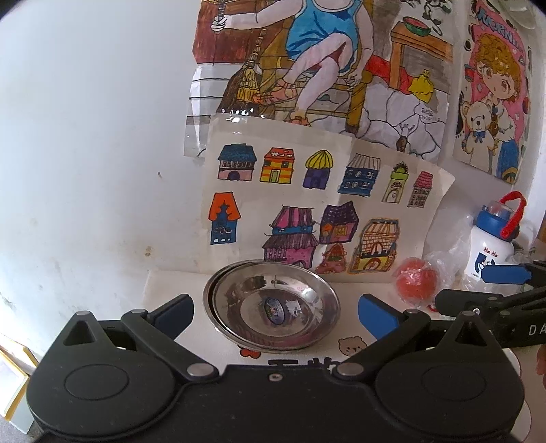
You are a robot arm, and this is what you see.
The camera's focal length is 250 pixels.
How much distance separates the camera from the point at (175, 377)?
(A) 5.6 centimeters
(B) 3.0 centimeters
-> A
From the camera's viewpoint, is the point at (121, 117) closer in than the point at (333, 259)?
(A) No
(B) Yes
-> B
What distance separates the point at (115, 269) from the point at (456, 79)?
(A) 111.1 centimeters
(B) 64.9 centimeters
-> B
